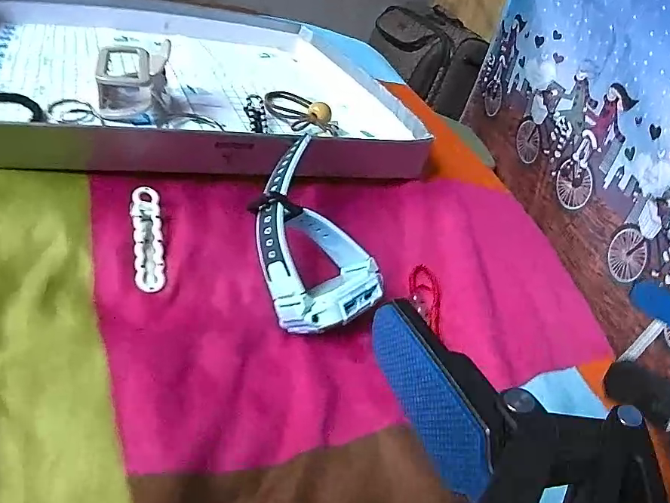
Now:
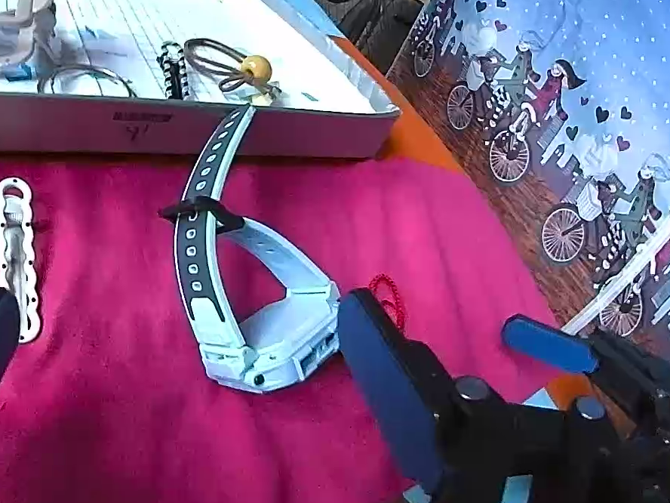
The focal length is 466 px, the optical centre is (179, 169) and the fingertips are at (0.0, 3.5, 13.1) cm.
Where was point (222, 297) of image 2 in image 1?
[289, 261]
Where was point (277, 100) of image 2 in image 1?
[336, 135]
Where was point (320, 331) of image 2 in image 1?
[359, 287]
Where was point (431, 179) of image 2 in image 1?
[470, 193]
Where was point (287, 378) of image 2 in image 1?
[335, 317]
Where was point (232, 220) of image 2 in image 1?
[296, 209]
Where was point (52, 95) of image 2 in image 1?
[169, 130]
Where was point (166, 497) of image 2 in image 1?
[246, 397]
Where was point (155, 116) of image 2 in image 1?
[243, 145]
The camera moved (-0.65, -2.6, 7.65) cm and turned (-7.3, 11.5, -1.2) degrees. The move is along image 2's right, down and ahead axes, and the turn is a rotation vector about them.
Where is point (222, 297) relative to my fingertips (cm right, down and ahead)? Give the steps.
Same point in image 1: (289, 261)
Lens distortion: small
Without the rotation = (289, 261) rotated by (7.3, -11.5, 1.2) degrees = (191, 200)
Shift in y = 200 - 297 = -97 px
Pixels from centre = 200 - 169 = 31 px
Depth = (focal length * move down - pixels from centre * move ahead) / shift = (466 * (-2.6) - 31 * 7.65) / (-97) = (-1211.6 - 237.15) / (-97) = -1448.75 / (-97) = 14.9 cm
Right of the camera = (x - centre x) * depth / focal length = (222 - 179) * 14.9 / 466 = 1.4 cm
Down from the camera = (y - centre y) * depth / focal length = (297 - 169) * 14.9 / 466 = 4.1 cm
Offset = (right, down, depth) - fingertips = (1.4, 4.1, 14.9) - (0.0, 3.5, 13.1) = (1.4, 0.6, 1.8) cm
Between the fingers? no
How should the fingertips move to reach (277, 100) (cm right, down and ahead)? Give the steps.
Same point in image 1: (336, 135)
Lens distortion: too large to triangulate
Estimated depth ≈ 27.8 cm
Right of the camera ≈ 6.0 cm
Down from the camera ≈ -4.2 cm
Offset = (right, down, depth) - fingertips = (6.0, -4.2, 27.8) - (0.0, 3.5, 13.1) = (6.0, -7.7, 14.7) cm
Between the fingers? no
